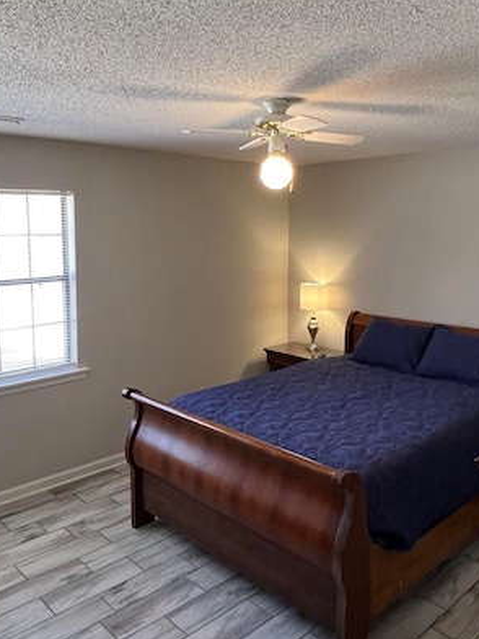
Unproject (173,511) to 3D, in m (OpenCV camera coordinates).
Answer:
(-0.36, 1.04, 3.10)

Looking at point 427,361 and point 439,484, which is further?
point 427,361

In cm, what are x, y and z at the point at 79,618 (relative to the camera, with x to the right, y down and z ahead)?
(-72, 133, 255)

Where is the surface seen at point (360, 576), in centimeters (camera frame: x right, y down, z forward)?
(48, 100, 224)

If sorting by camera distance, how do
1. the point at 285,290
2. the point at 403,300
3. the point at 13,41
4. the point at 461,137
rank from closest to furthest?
1. the point at 13,41
2. the point at 461,137
3. the point at 403,300
4. the point at 285,290

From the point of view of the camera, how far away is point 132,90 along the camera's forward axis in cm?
222

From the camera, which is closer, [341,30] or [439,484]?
[341,30]

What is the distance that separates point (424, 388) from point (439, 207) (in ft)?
4.76

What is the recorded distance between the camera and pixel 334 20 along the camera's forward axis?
148cm

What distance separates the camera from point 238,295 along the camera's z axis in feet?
16.0

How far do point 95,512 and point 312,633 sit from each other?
1583 mm

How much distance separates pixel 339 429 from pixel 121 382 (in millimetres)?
1861

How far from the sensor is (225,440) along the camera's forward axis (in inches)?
107

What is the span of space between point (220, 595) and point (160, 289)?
7.43 ft

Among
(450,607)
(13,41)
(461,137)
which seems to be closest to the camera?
(13,41)

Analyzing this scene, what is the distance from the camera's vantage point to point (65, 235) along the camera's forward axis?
378 centimetres

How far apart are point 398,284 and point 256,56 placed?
304 centimetres

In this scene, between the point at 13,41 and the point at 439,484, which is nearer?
the point at 13,41

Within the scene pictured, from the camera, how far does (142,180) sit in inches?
158

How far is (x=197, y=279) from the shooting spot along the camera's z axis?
14.8 feet

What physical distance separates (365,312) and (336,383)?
114cm

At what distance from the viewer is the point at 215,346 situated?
473 centimetres

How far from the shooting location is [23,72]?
1.97m
